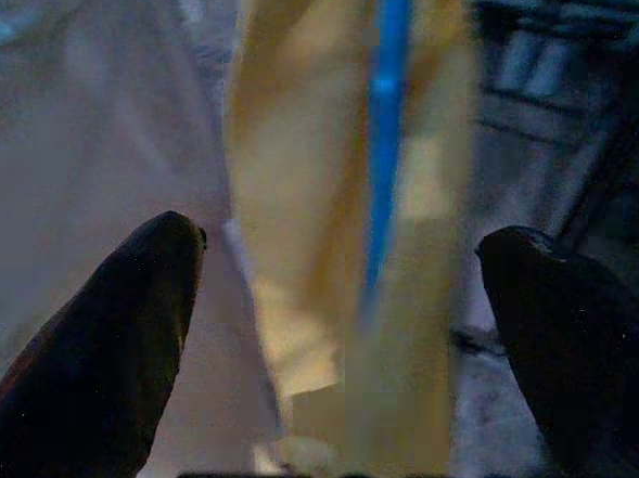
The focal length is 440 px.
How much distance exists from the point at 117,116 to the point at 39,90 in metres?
0.054

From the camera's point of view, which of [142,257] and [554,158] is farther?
[554,158]

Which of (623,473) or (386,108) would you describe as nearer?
(623,473)

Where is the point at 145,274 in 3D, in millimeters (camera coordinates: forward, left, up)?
(74, 30, -6)

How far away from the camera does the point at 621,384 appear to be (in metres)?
0.064

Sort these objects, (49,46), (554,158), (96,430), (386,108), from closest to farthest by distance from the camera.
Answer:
1. (96,430)
2. (386,108)
3. (49,46)
4. (554,158)

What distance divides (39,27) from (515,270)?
0.270m

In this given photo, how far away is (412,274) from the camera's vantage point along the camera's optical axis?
0.107m

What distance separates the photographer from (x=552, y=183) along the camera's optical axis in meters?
0.947

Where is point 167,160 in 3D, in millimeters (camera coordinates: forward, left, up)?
(330, 116, 59)

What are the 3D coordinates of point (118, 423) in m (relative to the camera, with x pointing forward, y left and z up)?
(0.066, 0.031, -0.028)

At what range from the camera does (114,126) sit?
0.940ft

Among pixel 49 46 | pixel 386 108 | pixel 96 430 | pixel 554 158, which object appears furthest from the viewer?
pixel 554 158

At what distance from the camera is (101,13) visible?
27.1 cm

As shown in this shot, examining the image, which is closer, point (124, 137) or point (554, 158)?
point (124, 137)

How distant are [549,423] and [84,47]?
11.78 inches

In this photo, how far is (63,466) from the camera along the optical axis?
0.057m

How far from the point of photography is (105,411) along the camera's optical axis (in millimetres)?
63

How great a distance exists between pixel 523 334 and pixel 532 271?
0.042 ft

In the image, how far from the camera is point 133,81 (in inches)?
11.83

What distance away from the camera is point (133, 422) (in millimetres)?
70
